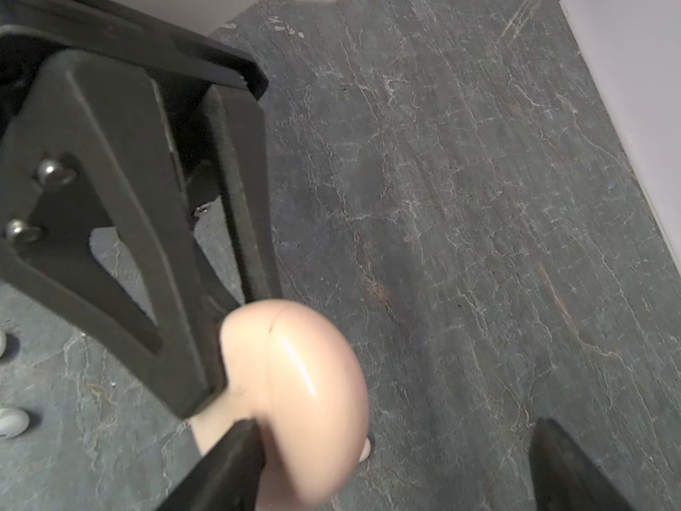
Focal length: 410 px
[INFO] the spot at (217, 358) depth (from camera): 4.0 inches.
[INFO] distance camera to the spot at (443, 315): 13.3 inches.
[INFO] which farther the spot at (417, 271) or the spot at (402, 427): The spot at (417, 271).
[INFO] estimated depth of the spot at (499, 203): 15.6 inches.
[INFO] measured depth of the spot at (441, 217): 14.6 inches.
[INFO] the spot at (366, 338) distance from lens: 12.4 inches.
